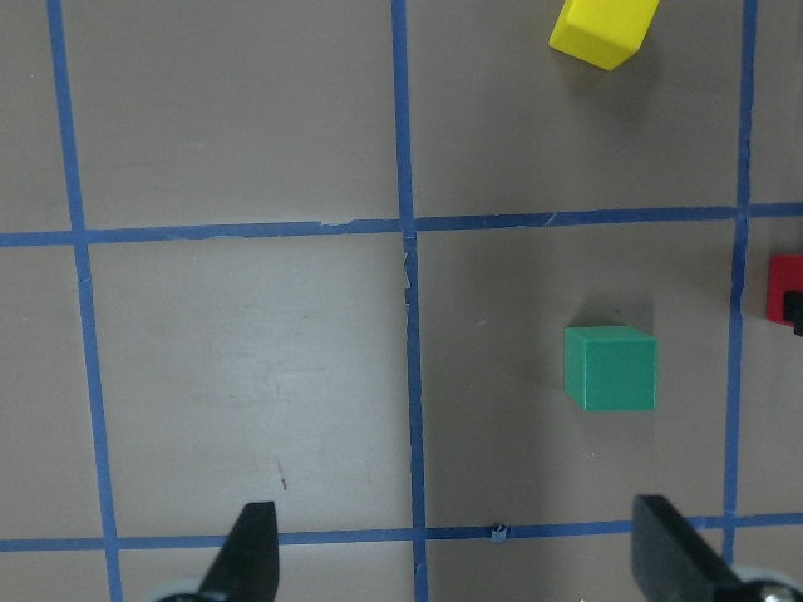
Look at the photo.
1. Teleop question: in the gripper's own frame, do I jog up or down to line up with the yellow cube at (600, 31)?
up
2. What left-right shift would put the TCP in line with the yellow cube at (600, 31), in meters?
0.107 m to the right
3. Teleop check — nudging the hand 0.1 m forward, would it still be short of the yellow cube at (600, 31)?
yes
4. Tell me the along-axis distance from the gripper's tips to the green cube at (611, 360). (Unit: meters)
around 0.225 m
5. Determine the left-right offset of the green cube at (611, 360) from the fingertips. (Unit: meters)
0.124 m to the right
